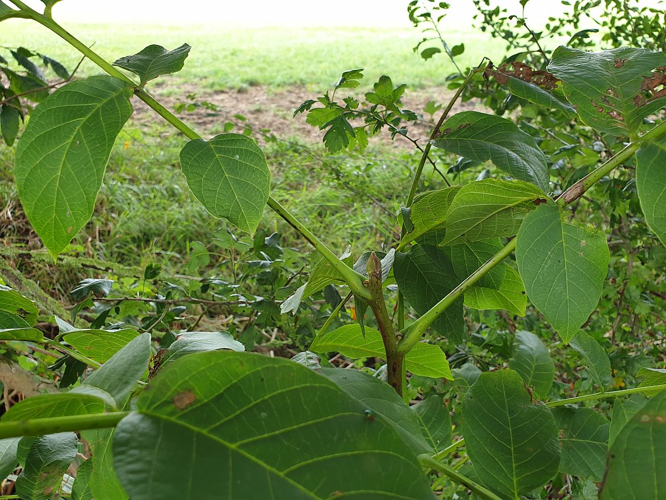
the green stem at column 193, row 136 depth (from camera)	49 centimetres.
